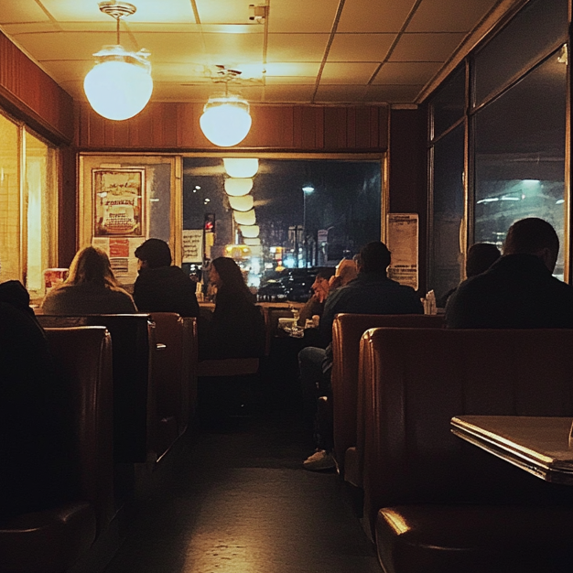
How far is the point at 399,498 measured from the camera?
3326 mm

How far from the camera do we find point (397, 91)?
9720 millimetres

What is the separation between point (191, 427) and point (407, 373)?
421 cm

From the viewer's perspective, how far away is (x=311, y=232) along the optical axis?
11064 millimetres

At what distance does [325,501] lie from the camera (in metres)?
5.28

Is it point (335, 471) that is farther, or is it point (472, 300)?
point (335, 471)

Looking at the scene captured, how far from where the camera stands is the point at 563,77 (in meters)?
5.93

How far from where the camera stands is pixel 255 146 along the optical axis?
1038cm

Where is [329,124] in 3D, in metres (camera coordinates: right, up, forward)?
(0.43, 1.60, 10.38)

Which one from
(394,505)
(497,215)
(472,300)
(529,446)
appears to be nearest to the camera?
(529,446)

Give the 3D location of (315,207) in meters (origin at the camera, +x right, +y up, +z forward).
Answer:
(0.30, 0.82, 10.99)

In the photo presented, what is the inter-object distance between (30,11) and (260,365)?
392 cm

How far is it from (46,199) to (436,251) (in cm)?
377

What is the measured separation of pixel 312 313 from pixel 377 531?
17.7ft

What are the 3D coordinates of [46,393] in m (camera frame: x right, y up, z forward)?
(-0.72, -0.32, 3.12)

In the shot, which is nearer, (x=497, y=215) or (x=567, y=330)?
(x=567, y=330)

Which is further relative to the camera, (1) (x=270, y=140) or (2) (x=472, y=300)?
(1) (x=270, y=140)

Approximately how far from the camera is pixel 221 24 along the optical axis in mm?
7413

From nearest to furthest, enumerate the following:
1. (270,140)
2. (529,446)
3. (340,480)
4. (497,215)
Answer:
(529,446) → (340,480) → (497,215) → (270,140)

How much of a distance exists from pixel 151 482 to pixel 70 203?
535 cm

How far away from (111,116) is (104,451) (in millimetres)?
3721

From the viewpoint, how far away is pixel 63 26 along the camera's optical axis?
7.48 metres

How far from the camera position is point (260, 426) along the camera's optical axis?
817 centimetres
